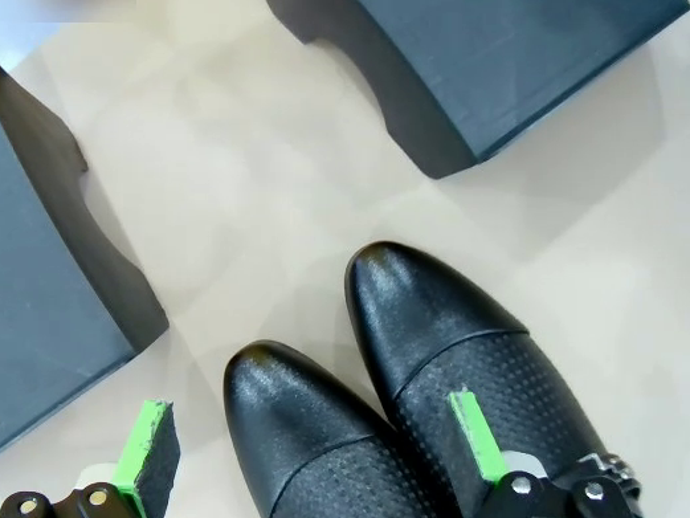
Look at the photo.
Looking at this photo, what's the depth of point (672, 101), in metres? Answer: 0.276 m
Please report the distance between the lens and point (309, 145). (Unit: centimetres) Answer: 27.8 cm
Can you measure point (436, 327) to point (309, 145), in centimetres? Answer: 13.2 cm
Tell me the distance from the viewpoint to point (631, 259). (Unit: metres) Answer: 0.260 m
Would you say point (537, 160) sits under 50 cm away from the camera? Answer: Yep
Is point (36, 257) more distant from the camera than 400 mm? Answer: Nope
